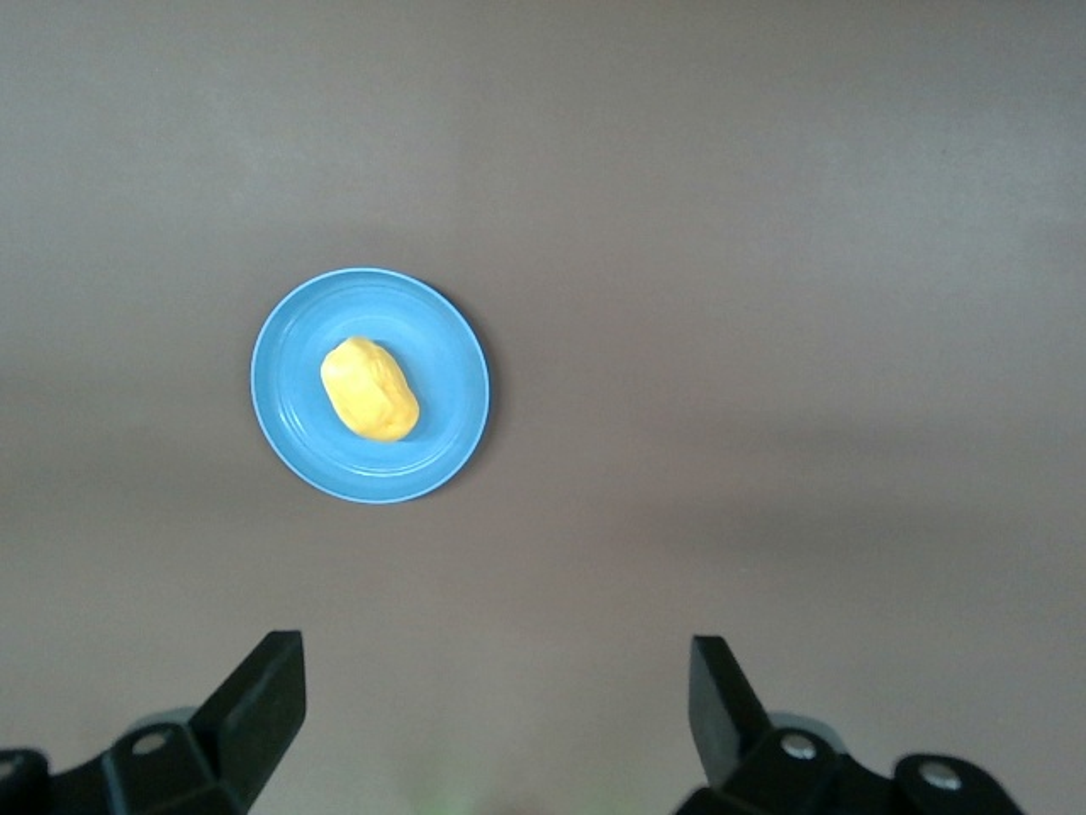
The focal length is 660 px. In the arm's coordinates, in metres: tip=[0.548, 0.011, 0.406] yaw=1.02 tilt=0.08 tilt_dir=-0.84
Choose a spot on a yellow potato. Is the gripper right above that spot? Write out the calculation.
Yellow potato: at (375, 403)
Going straight down, the gripper lands at: (541, 386)
Offset right in the image ~ -0.129 m
Offset up in the image ~ -0.004 m
Image right, in the arm's axes = (cos(yaw), sin(yaw)) = (cos(1.02), sin(1.02)) = (0.523, 0.852)
Image up, in the arm's axes = (-sin(yaw), cos(yaw)) = (-0.852, 0.523)
Move = offset right * image right + offset up * image up = -0.129 * (0.523, 0.852) + (-0.004) * (-0.852, 0.523) = (-0.064, -0.112) m
Target = tip + move = (0.548, 0.011) + (-0.064, -0.112) = (0.484, -0.101) m
Length of the move = sqrt((-0.064)**2 + (-0.112)**2) = 0.129 m
Lined up (within 0.02 m)? 0.129 >= 0.02, so no
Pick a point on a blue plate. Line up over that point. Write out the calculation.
Blue plate: at (379, 304)
Going straight down, the gripper lands at: (541, 386)
Offset right in the image ~ -0.134 m
Offset up in the image ~ 0.070 m
Image right, in the arm's axes = (cos(yaw), sin(yaw)) = (cos(1.02), sin(1.02)) = (0.523, 0.852)
Image up, in the arm's axes = (-sin(yaw), cos(yaw)) = (-0.852, 0.523)
Move = offset right * image right + offset up * image up = -0.134 * (0.523, 0.852) + 0.070 * (-0.852, 0.523) = (-0.130, -0.078) m
Target = tip + move = (0.548, 0.011) + (-0.130, -0.078) = (0.418, -0.067) m
Length of the move = sqrt((-0.130)**2 + (-0.078)**2) = 0.152 m
Already lined up (within 0.02 m)? 0.152 >= 0.02, so no
